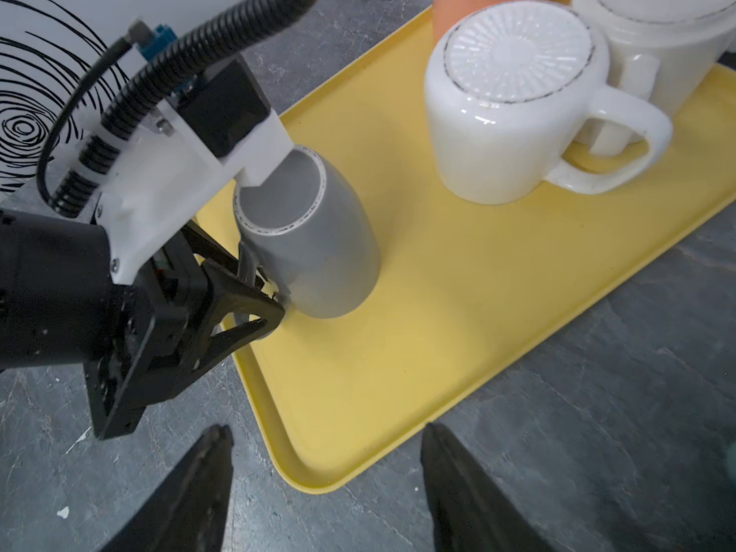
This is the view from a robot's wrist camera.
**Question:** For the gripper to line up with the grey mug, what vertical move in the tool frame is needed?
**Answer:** Up: 0.8 cm.

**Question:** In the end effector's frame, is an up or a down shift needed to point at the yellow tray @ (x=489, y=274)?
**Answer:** Down.

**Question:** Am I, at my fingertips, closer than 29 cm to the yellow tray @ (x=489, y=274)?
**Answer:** Yep.

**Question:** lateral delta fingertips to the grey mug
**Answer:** Left: 0.7 cm.

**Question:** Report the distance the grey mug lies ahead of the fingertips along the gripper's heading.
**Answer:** ~10.4 cm.

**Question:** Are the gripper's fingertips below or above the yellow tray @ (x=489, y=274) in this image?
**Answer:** Below.

